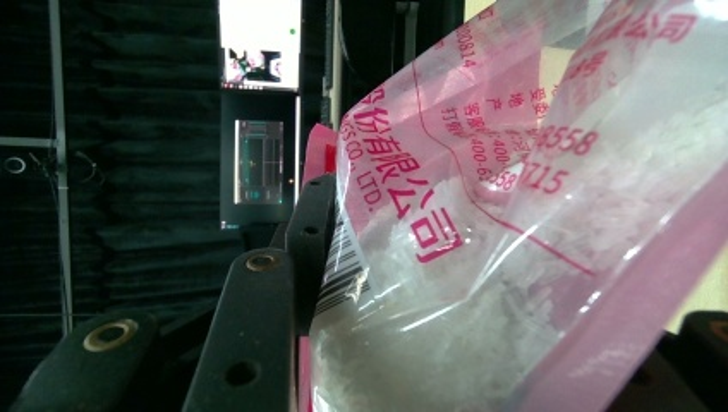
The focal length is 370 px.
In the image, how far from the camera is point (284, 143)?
175.3 cm

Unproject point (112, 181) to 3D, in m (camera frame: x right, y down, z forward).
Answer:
(-1.349, -0.135, 1.986)

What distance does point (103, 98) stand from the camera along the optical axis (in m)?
1.949

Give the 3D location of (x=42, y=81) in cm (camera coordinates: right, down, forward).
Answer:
(-166.2, -64.4, 191.1)

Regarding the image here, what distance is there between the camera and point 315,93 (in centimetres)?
182.7

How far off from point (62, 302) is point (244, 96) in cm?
152.5

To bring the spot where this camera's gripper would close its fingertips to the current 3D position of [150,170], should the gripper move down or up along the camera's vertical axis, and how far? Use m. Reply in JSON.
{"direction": "up", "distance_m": 0.193}

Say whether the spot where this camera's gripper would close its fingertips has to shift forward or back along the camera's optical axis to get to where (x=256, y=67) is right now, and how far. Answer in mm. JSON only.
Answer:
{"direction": "forward", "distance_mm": 1688}

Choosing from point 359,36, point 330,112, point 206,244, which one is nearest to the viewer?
point 359,36

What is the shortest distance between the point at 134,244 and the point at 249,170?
859 mm

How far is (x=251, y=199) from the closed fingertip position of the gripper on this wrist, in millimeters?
1721

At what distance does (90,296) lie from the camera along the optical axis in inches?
79.54

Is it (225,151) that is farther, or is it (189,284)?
(189,284)

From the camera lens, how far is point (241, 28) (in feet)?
5.884

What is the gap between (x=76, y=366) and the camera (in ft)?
0.175

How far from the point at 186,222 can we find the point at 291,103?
89.5 cm

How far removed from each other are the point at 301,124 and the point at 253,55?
16.41 inches

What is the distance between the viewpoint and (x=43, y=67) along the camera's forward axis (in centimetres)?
190.6

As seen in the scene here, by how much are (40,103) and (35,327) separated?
1.197 m

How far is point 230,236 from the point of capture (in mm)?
2060

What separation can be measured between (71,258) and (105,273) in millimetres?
193

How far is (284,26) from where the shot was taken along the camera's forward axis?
5.935ft

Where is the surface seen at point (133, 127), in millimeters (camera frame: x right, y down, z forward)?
(-1229, -417, 1972)

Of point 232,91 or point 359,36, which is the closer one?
point 359,36

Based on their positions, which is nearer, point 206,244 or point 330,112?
point 330,112

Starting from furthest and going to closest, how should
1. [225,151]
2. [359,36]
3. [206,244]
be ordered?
[206,244] > [225,151] > [359,36]

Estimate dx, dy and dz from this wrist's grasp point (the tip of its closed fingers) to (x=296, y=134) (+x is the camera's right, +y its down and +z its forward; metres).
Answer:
(-0.328, -0.338, 1.644)
